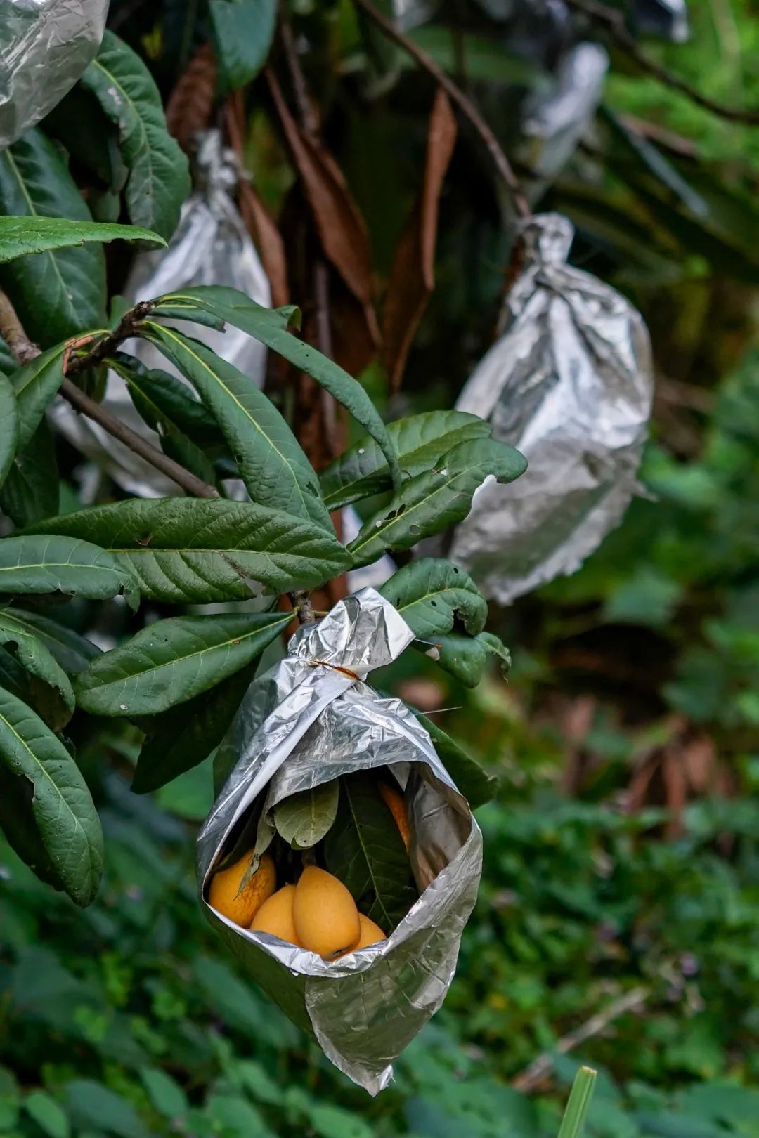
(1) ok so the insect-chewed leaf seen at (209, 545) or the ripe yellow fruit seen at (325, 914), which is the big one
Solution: insect-chewed leaf
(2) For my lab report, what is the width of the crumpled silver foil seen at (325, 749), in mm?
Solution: 127
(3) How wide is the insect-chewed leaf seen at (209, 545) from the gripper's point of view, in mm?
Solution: 47
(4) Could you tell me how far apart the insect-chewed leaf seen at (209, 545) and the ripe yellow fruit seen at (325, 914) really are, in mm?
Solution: 182
